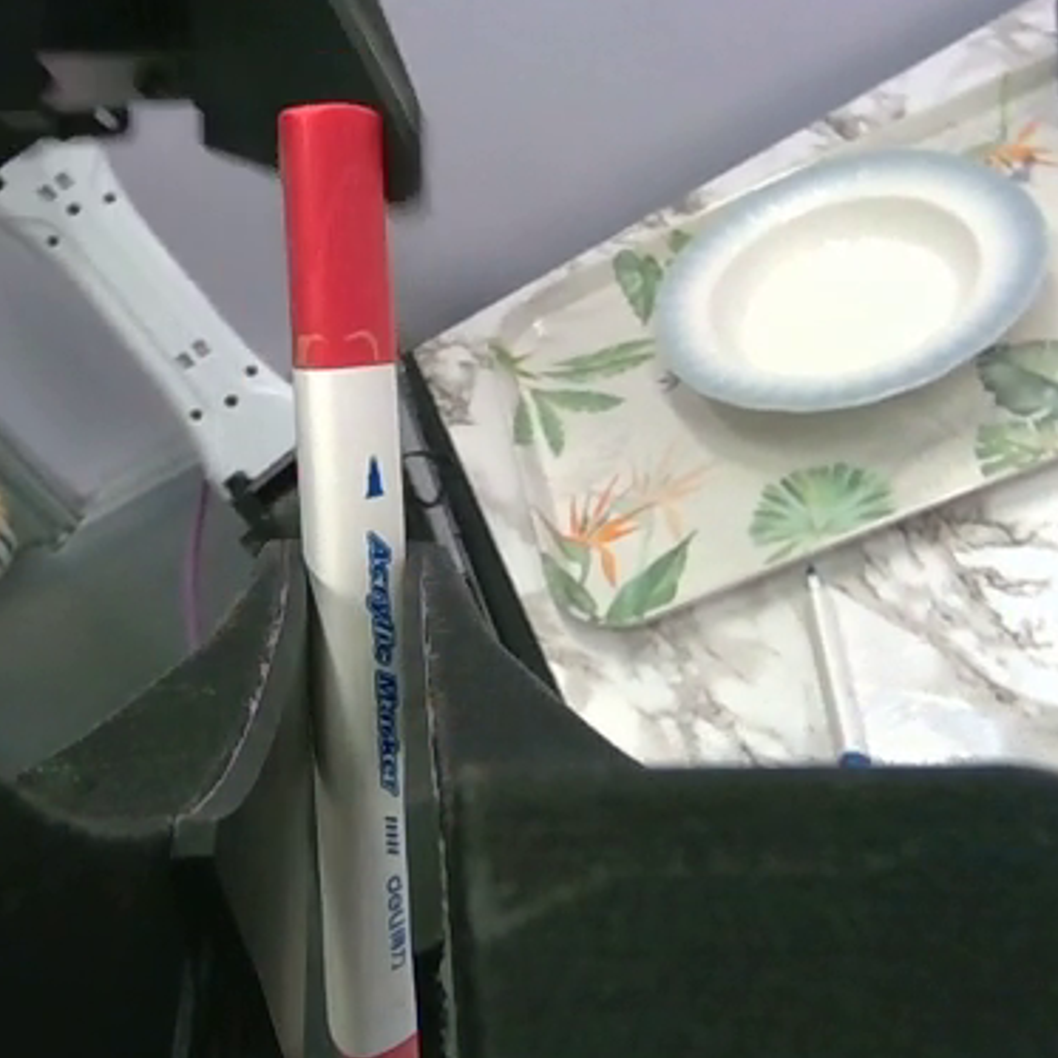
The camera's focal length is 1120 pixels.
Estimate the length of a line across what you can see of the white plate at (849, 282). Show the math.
True size: about 20.6 cm
Opposite edges: (660, 344), (1042, 216)
Size in the image = sqrt((1042 - 660)^2 + (344 - 216)^2) = 403 px
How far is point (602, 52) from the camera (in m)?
0.782
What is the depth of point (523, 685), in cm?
9.4
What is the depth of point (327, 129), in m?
0.129
